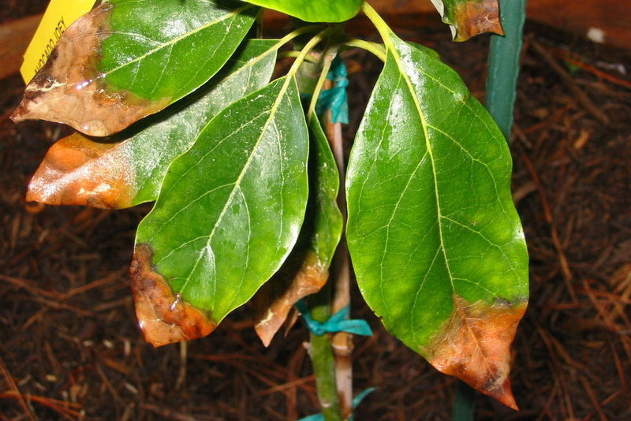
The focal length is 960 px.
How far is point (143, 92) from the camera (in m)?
0.436
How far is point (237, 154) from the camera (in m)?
0.435
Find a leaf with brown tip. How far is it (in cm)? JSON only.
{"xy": [438, 221], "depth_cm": 43.6}
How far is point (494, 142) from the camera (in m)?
0.427
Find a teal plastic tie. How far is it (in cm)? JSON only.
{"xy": [334, 322], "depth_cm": 54.2}
